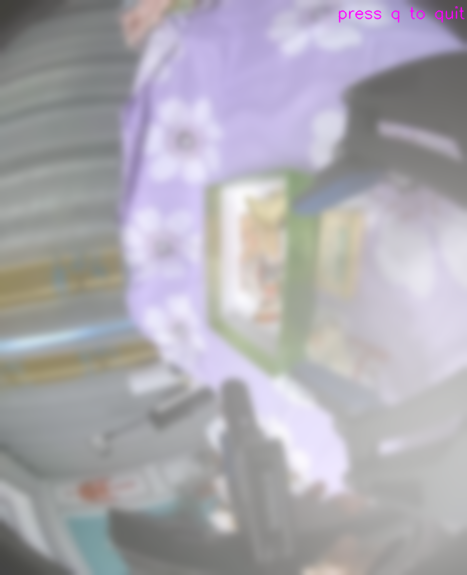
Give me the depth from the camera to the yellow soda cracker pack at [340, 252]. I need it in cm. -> about 22.8 centimetres
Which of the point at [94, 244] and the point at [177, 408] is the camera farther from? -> the point at [177, 408]
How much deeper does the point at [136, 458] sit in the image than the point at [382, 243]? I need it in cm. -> about 135.3 centimetres
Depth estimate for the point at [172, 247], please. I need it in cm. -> about 59.2 centimetres
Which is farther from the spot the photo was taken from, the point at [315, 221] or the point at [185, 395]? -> the point at [185, 395]
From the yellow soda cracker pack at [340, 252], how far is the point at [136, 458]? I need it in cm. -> about 246.5 centimetres
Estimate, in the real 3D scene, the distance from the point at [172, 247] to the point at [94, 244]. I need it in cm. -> about 56.8 centimetres
